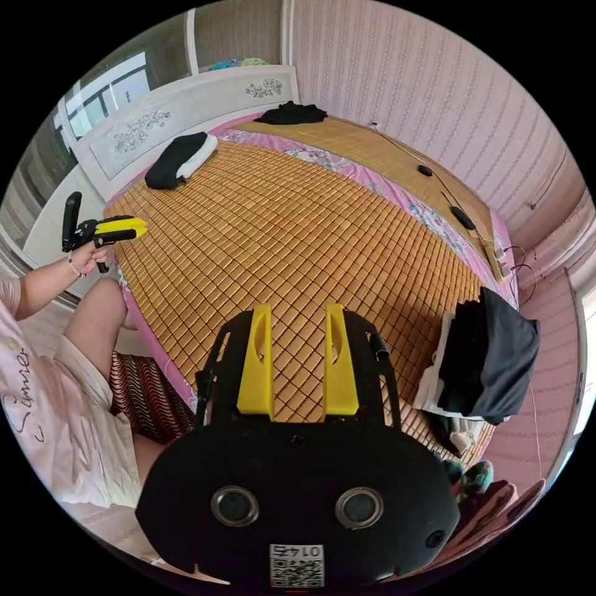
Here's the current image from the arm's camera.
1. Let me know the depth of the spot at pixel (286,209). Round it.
That's 43 centimeters.
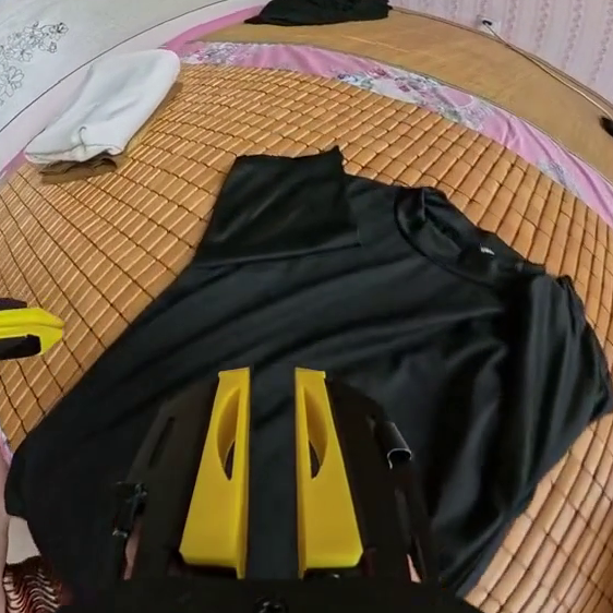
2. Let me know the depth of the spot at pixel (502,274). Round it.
That's 28 centimeters.
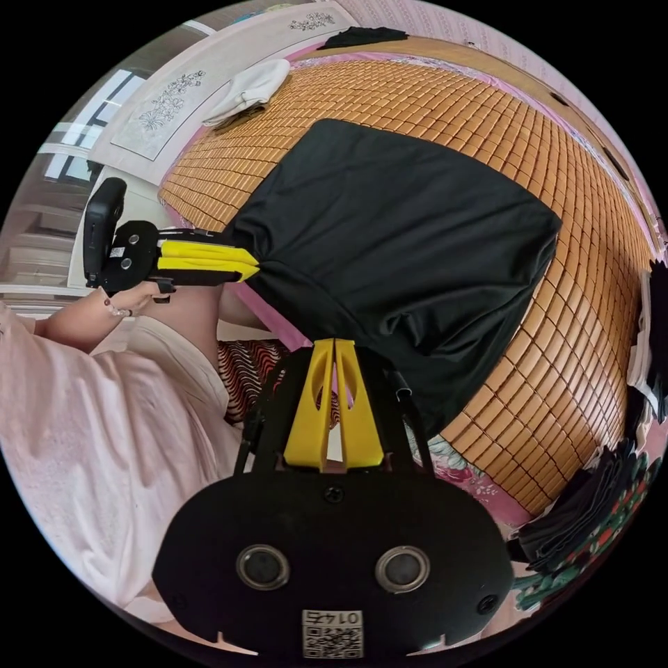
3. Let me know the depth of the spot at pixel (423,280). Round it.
That's 18 centimeters.
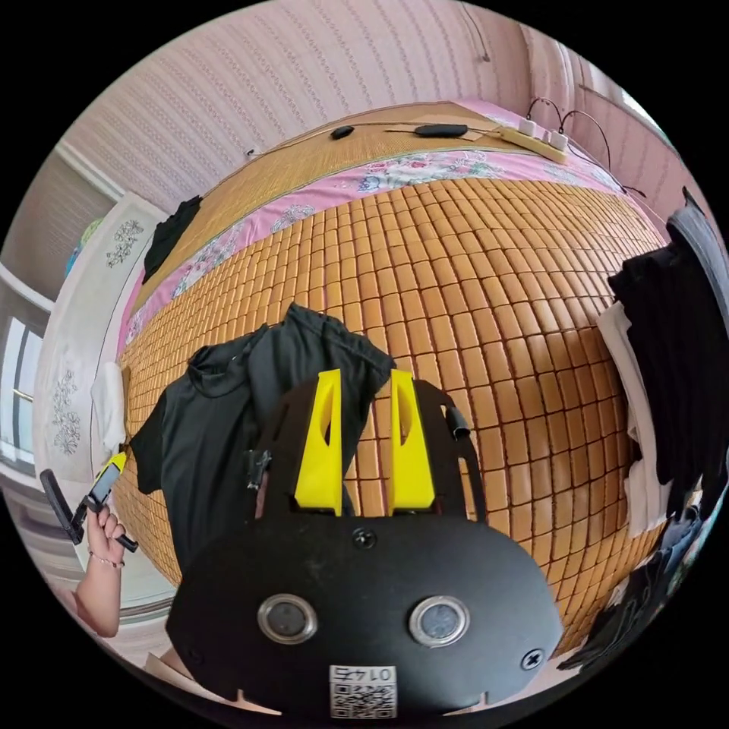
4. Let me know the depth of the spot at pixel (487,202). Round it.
That's 21 centimeters.
